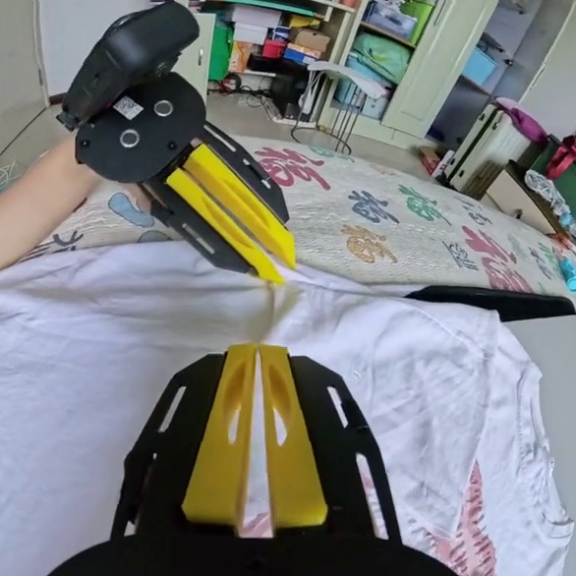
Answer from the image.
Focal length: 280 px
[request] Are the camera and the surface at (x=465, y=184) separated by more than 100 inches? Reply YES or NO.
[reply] NO
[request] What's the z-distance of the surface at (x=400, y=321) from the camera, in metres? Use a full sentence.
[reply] The z-distance from the camera to the surface at (x=400, y=321) is 0.258 metres.
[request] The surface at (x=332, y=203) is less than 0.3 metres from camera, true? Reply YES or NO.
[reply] NO
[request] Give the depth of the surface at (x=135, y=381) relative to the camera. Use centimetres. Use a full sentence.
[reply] The camera is separated from the surface at (x=135, y=381) by 17.1 centimetres.
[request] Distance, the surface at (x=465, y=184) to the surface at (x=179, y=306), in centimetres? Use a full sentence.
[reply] The actual distance between the surface at (x=465, y=184) and the surface at (x=179, y=306) is close to 233.3 centimetres.
